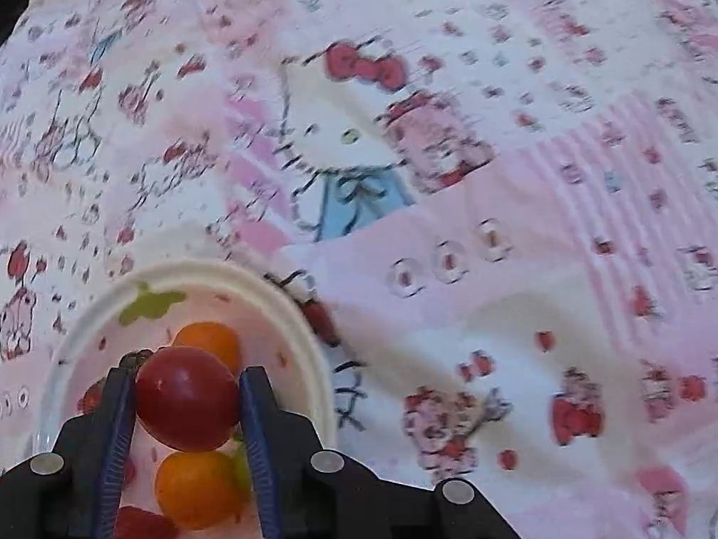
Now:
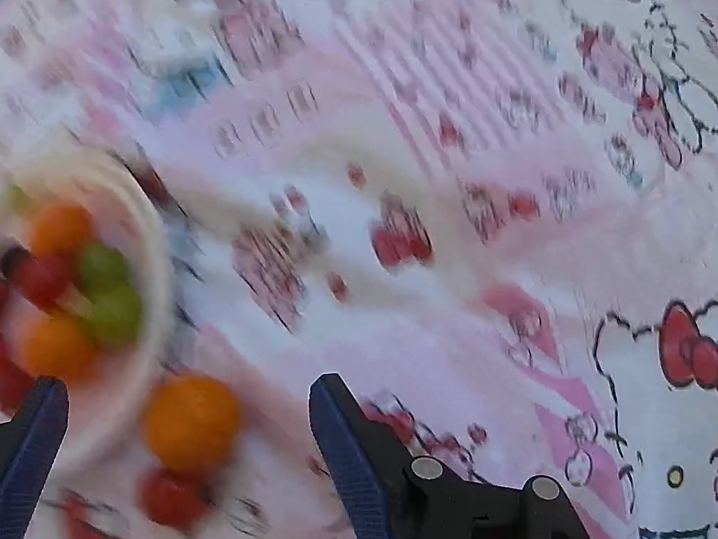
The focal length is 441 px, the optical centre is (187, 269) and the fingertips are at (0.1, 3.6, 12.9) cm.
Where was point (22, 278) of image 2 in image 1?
[152, 393]
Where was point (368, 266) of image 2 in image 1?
[539, 439]
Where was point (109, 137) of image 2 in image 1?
[262, 250]
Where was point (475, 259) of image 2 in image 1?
[640, 438]
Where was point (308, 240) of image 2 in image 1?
[489, 410]
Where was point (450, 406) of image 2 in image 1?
out of view
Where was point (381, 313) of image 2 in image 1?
[542, 485]
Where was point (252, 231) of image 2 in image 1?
[429, 391]
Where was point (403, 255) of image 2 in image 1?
[575, 429]
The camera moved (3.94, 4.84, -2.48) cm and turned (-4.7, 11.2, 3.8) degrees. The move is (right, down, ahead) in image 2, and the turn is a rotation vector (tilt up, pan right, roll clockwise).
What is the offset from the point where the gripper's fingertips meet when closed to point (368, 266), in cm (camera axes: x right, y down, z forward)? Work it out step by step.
In image 1: (539, 439)
Lens distortion: too large to triangulate
Depth ~ 17.6 cm
Right of the camera ~ 7.7 cm
Down from the camera ~ -0.1 cm
From the fingertips = (right, down, depth) - fingertips = (7.7, -0.1, 17.6) - (0.1, 3.6, 12.9) = (7.6, -3.7, 4.7) cm
Between the fingers? no
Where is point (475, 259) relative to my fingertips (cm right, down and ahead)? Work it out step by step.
In image 1: (640, 438)
Lens distortion: too large to triangulate
Depth ~ 15.0 cm
Right of the camera ~ 11.7 cm
Down from the camera ~ -0.4 cm
From the fingertips = (right, down, depth) - fingertips = (11.7, -0.4, 15.0) - (0.1, 3.6, 12.9) = (11.6, -4.0, 2.1) cm
Between the fingers? no
